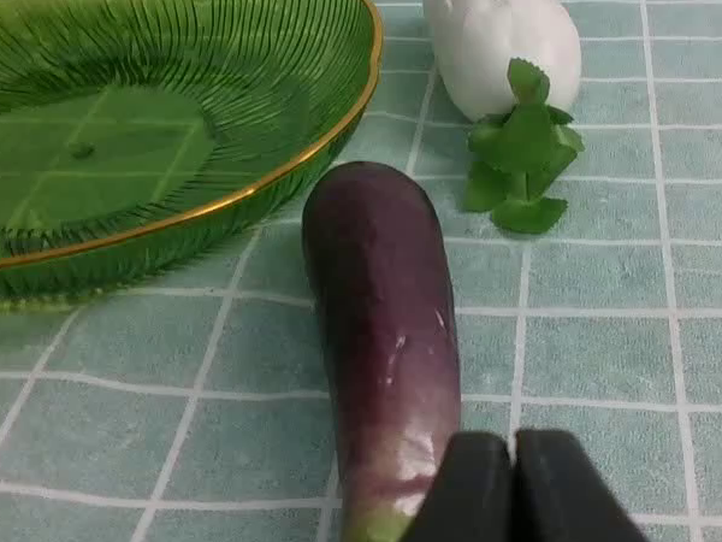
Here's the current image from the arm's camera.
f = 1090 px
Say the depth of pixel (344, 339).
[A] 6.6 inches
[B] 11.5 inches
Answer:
B
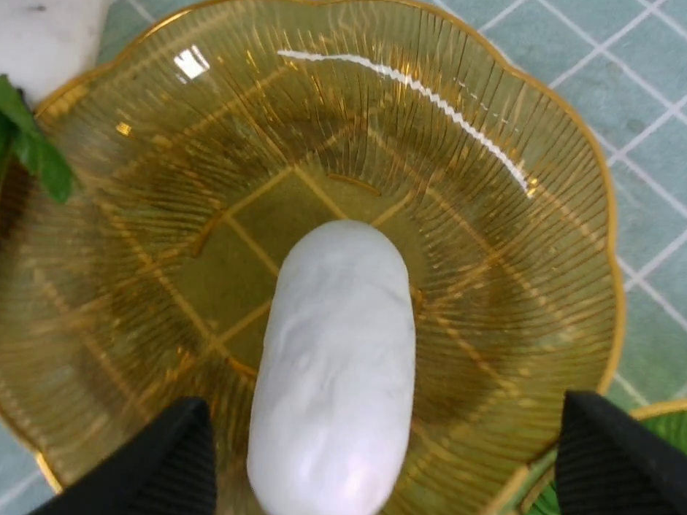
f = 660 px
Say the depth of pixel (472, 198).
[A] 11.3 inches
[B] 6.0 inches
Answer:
A
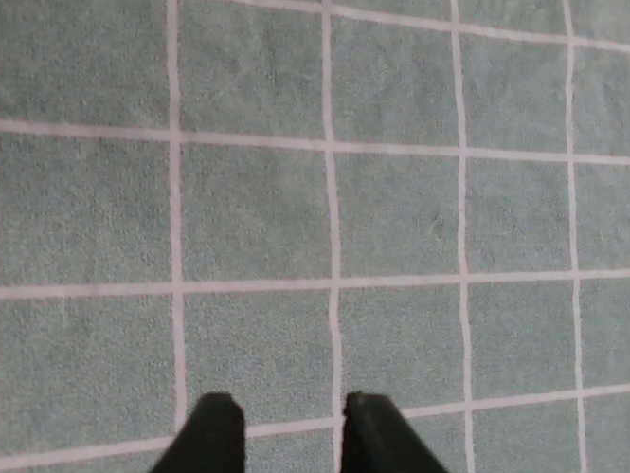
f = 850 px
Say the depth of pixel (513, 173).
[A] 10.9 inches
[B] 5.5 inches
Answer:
A
